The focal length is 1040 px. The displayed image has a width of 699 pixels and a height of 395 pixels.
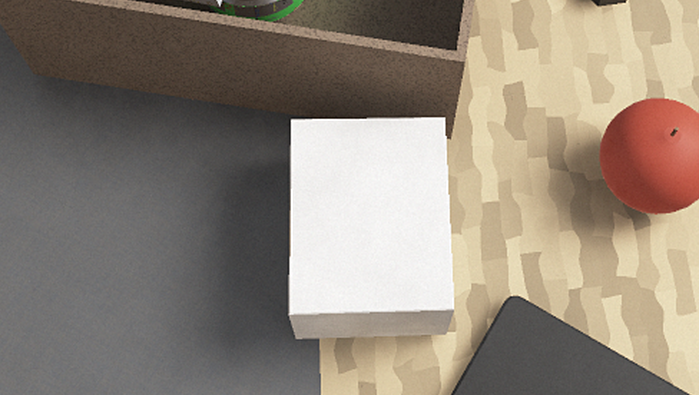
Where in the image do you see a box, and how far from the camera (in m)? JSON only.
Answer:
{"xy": [370, 228], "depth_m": 0.643}

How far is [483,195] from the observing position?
0.723m

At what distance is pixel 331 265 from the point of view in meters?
0.636

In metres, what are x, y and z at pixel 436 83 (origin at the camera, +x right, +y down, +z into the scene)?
(0.055, -0.073, 0.660)

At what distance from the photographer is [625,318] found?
691 mm

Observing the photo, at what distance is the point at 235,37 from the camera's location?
2.135 feet

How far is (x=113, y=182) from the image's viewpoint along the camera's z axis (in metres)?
0.733

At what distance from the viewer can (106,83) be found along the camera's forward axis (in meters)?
0.754

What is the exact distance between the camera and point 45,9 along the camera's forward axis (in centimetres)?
66.1

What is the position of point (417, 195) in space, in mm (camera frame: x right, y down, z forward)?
(43, -1, 650)

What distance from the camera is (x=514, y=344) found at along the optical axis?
2.215ft
